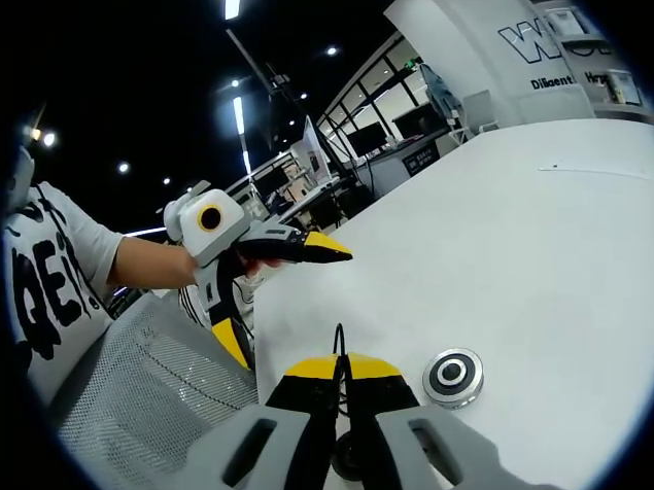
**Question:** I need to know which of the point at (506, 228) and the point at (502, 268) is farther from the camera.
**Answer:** The point at (506, 228) is farther.

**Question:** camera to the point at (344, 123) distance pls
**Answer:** 4255 millimeters from the camera.

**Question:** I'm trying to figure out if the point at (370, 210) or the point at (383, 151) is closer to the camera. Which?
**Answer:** The point at (370, 210) is in front.

